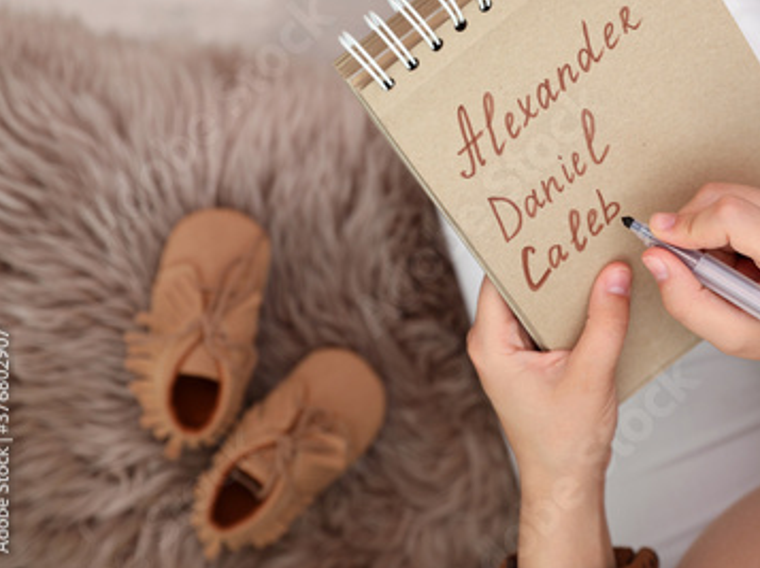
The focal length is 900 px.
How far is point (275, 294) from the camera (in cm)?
50.8
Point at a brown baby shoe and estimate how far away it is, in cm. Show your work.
Position in the image: (201, 328)
Opposite edges: (171, 458), (226, 209)
Apparent size = sqrt((226 - 171)^2 + (458 - 209)^2) = 255 px
Physical size ≈ 13.4 cm
Depth = focal length * physical size / apparent size = 900 * 13.4 / 255 = 47.3 cm
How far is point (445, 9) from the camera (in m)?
0.257
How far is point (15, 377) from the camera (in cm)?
46.5
